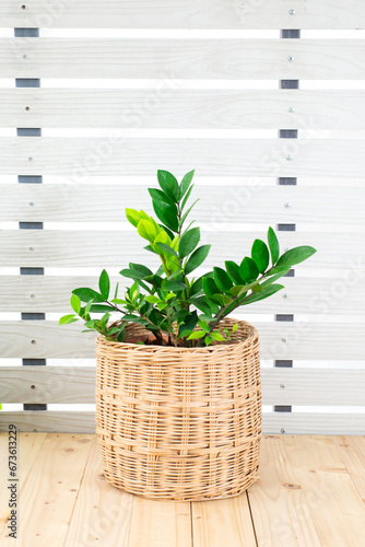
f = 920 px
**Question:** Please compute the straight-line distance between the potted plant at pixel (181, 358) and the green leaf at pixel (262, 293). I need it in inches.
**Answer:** 6.1

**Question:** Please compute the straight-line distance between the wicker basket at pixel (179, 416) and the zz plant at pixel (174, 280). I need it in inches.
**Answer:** 7.9

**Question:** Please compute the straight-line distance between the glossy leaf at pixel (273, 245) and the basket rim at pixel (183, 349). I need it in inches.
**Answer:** 8.0

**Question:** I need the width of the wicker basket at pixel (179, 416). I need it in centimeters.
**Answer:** 24.7

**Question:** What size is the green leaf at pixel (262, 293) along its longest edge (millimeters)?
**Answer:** 66

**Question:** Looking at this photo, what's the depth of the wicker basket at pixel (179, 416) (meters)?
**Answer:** 1.369

